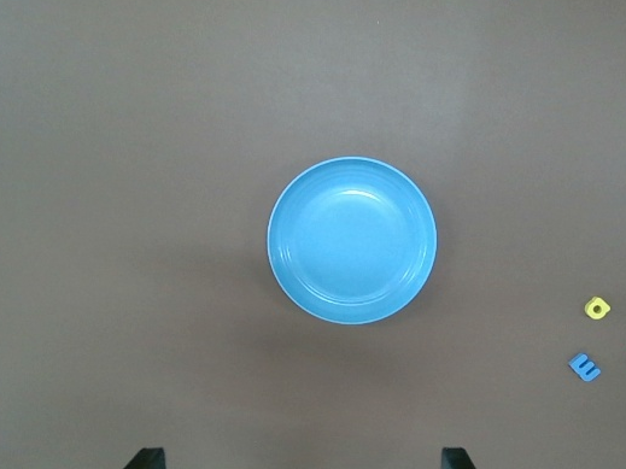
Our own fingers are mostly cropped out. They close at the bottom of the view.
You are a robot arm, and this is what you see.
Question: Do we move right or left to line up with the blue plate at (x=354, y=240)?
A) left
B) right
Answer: B)

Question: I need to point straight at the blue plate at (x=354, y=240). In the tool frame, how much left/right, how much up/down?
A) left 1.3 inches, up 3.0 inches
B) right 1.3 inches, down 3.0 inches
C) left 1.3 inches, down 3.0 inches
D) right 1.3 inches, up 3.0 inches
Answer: D)

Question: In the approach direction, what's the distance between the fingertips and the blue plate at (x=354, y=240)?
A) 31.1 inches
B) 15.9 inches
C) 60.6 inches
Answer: B)

